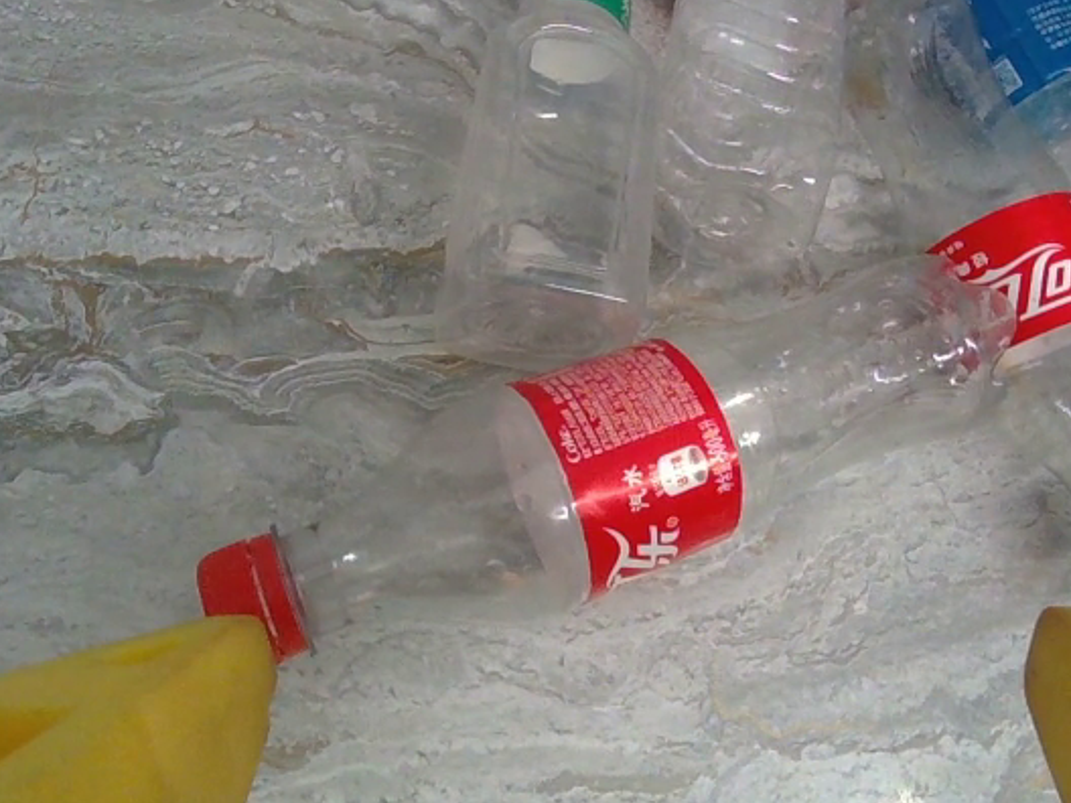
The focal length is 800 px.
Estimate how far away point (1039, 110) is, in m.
0.317
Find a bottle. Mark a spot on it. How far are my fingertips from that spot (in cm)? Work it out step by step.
Where the fingertips would meet: at (645, 657), depth ≈ 9.3 cm
Bottle: at (550, 213), depth ≈ 22.2 cm
Ahead = object depth − fingertip depth = 22.2 − 9.3 = 12.9 cm
Right of the fingertips ≈ -2.5 cm
Down from the fingertips ≈ -7.5 cm
Straight-line distance = √(ahead² + right² + down²) = √(12.9² + (-2.5)² + (-7.5)²) = 15.1 cm
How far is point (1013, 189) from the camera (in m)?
0.330
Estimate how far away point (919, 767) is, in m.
0.250
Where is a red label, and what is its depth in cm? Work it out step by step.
Position in the image: (635, 426)
Edges: (601, 357), (678, 558)
Size in pixels = √((678 − 601)² + (558 − 357)²) = 215 px
Physical size ≈ 5.6 cm
Distance from the camera = focal length × physical size ÷ size in pixels = 800 × 5.6 ÷ 215 = 20.8 cm
